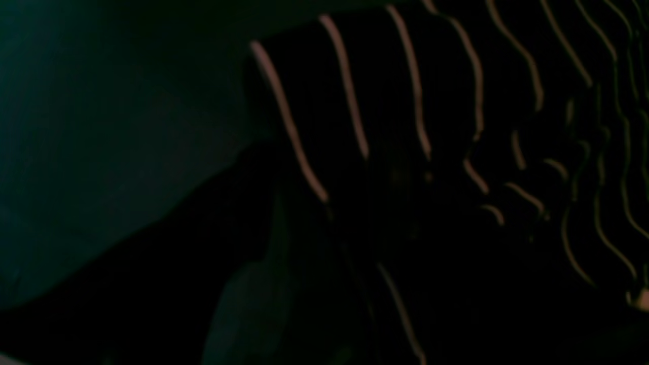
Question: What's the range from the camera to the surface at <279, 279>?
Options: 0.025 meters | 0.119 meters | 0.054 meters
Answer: 0.119 meters

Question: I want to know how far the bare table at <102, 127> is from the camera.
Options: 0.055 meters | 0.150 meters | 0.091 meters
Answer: 0.091 meters

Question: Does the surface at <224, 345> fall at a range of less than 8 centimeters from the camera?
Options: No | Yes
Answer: No

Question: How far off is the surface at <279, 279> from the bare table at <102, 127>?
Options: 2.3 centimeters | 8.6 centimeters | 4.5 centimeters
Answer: 8.6 centimeters

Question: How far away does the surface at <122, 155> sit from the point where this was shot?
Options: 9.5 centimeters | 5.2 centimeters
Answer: 9.5 centimeters

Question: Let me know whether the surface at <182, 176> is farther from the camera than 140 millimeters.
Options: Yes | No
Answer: No

